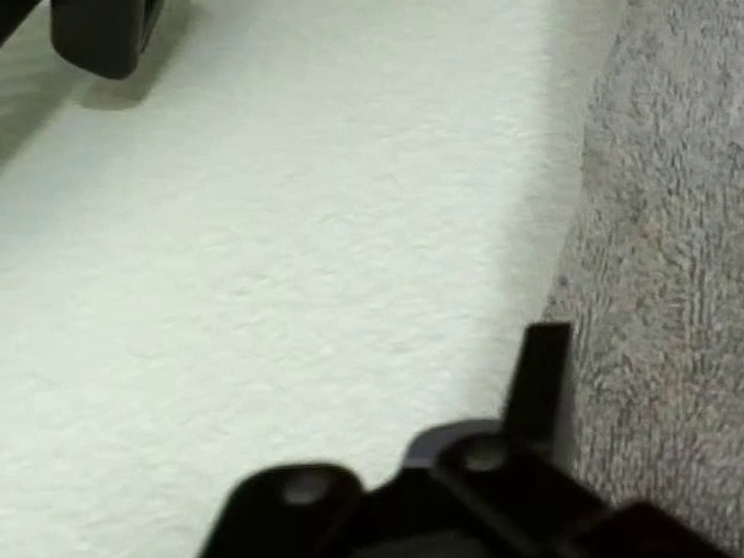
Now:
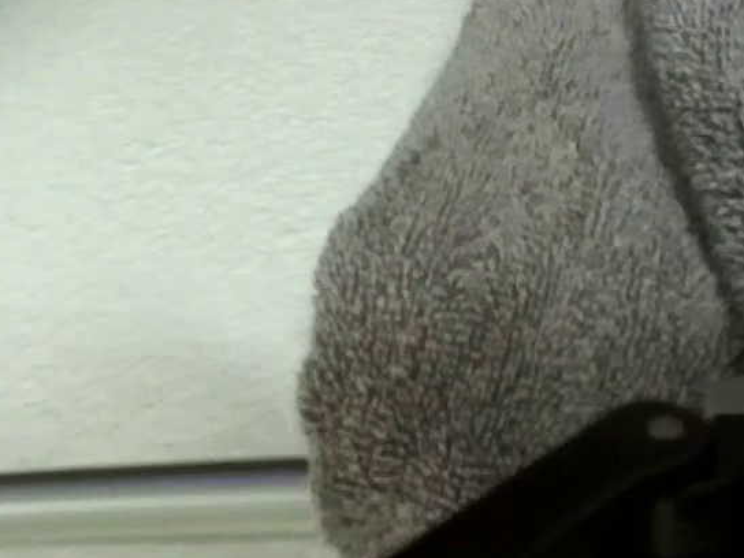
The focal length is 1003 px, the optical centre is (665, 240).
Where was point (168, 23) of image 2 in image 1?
[267, 167]
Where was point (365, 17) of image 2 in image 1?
[454, 155]
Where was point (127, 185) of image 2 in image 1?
[239, 314]
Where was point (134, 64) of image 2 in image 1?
[238, 205]
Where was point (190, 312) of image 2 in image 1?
[309, 429]
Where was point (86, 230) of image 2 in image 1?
[202, 357]
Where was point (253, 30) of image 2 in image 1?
[349, 170]
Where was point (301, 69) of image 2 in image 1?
[397, 203]
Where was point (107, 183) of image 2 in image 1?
[219, 314]
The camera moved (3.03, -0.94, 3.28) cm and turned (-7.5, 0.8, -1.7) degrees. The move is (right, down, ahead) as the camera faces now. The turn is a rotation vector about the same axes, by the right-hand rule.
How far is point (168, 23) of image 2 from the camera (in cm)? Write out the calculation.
Same point in image 1: (267, 167)
Lens distortion: small
Corrected for the turn = (267, 167) rotated by (7.5, -0.8, 1.7) degrees = (247, 20)
Shift in x = 247 - 168 = 79 px
Pixels from centre = 247 - 665 = -418 px
Depth = (focal length * move right - pixels from centre * move ahead) / shift = (1003 * 3.03 - (-418) * 3.28) / 79 = (3039.09 - (-1371.04)) / 79 = 4410.13 / 79 = 55.8 cm
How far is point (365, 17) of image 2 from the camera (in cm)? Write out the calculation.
Same point in image 1: (454, 155)
Lens distortion: small
Corrected for the turn = (454, 155) rotated by (7.5, -0.8, 1.7) degrees = (439, 13)
Shift in x = 439 - 365 = 74 px
Pixels from centre = 439 - 665 = -226 px
Depth = (focal length * move right - pixels from centre * move ahead) / shift = (1003 * 3.03 - (-226) * 3.28) / 74 = (3039.09 - (-741.28)) / 74 = 3780.37 / 74 = 51.1 cm
